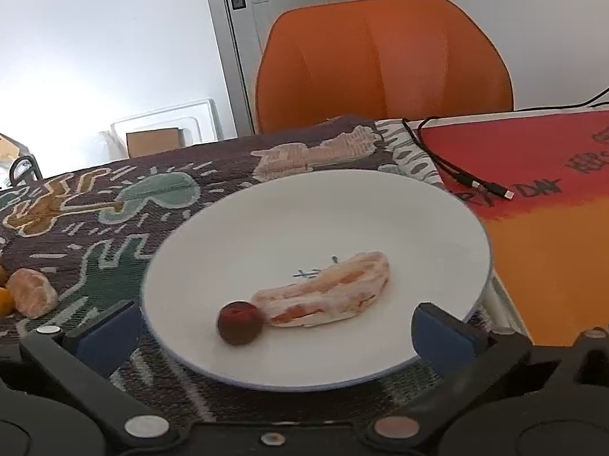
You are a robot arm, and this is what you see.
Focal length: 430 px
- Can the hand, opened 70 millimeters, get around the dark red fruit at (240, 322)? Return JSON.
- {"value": true}
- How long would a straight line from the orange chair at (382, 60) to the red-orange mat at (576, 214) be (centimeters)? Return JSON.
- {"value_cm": 56.3}
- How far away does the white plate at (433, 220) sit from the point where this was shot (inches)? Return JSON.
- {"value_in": 10.6}
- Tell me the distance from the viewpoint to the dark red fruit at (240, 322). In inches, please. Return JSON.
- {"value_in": 9.0}
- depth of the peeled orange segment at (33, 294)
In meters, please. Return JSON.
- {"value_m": 0.300}
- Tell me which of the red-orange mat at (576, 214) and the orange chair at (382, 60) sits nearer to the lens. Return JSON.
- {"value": "red-orange mat"}
